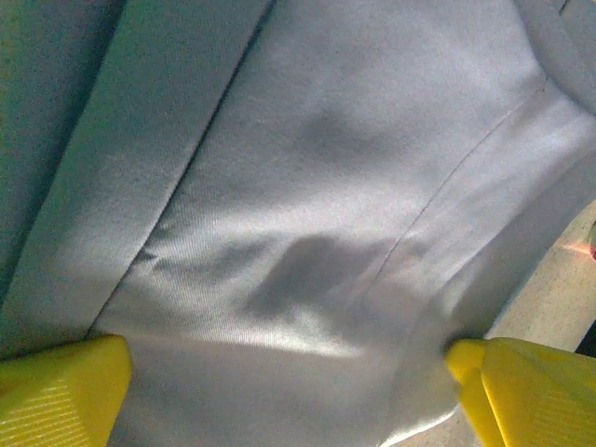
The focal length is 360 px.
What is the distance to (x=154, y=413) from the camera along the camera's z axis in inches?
4.03

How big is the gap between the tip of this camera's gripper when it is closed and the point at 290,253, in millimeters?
28

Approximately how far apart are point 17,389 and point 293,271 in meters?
0.067

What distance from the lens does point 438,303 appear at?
0.167 m

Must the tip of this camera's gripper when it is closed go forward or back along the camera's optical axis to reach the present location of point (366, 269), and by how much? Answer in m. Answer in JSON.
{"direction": "forward", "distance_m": 0.034}

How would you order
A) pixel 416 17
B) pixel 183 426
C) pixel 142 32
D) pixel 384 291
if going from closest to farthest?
pixel 142 32 < pixel 416 17 < pixel 183 426 < pixel 384 291

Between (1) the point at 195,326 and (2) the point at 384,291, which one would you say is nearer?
(1) the point at 195,326

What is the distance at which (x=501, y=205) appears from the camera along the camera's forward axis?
151 mm

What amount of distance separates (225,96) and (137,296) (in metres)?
0.050

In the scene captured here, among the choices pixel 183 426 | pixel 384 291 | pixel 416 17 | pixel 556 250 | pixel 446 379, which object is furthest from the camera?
pixel 556 250

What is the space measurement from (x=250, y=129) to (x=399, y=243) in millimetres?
74

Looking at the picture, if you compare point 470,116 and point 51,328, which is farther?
point 470,116

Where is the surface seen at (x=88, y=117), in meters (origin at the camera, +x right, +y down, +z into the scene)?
(-0.038, -0.019, 0.066)

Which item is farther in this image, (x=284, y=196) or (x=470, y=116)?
(x=470, y=116)

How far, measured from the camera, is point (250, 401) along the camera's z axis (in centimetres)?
12.2

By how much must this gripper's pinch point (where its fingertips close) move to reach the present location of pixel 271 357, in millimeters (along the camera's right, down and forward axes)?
(-10, 9, 24)

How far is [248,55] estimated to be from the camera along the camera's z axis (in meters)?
0.073

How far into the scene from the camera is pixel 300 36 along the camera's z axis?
0.077 meters

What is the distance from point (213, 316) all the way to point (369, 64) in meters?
0.075

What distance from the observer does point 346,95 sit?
8.7 centimetres

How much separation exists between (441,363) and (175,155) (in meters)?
0.179

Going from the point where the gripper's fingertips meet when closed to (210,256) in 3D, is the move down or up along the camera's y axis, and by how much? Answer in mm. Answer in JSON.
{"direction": "up", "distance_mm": 26}

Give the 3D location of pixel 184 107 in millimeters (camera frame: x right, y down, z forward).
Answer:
(-23, -23, 72)

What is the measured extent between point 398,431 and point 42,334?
177 mm

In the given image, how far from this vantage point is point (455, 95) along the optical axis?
107 mm

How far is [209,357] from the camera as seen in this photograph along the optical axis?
0.103 meters

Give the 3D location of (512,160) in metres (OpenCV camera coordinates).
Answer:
(0.082, -0.024, 0.137)
